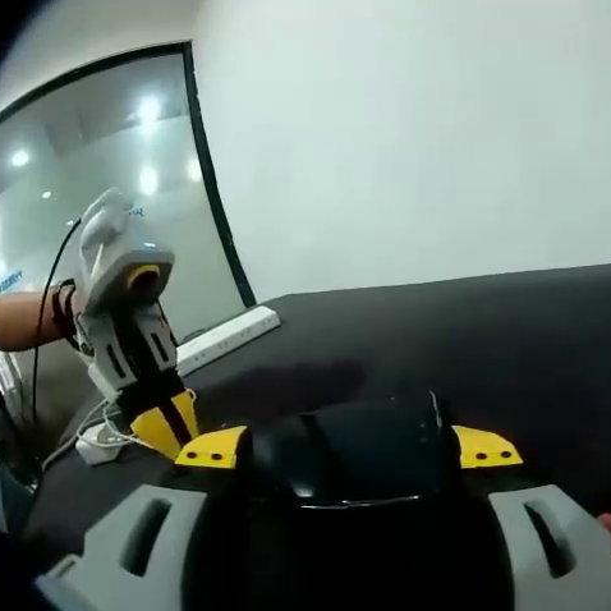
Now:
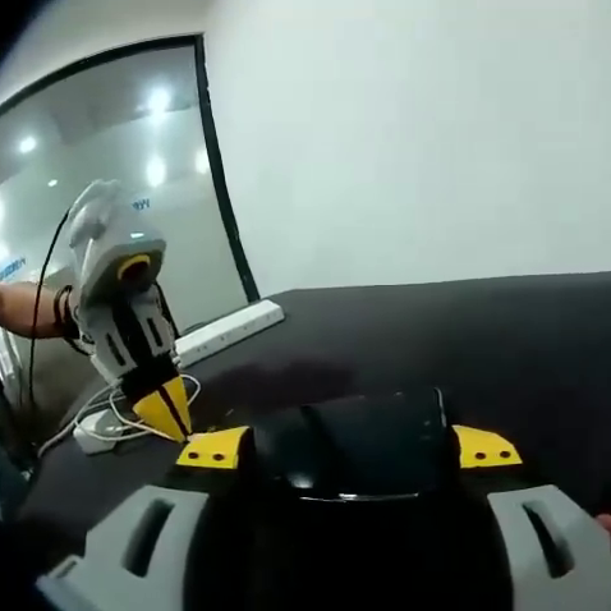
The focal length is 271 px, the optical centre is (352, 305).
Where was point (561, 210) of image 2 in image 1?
[555, 203]
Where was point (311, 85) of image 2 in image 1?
[300, 88]
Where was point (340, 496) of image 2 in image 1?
[342, 503]
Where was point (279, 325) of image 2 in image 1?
[275, 330]
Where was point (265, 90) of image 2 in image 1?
[254, 95]
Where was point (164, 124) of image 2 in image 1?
[155, 133]
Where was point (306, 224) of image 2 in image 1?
[299, 228]
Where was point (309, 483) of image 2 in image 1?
[311, 492]
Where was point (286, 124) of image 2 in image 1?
[277, 129]
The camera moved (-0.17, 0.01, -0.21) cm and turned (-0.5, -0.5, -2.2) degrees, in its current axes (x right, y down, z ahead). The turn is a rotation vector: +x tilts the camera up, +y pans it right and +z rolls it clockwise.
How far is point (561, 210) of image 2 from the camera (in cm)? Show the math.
In image 1: (555, 203)
Lens distortion: too large to triangulate
Depth ~ 24.2 cm
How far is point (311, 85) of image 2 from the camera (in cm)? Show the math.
In image 1: (300, 88)
Lens distortion: too large to triangulate
Depth ~ 44.6 cm
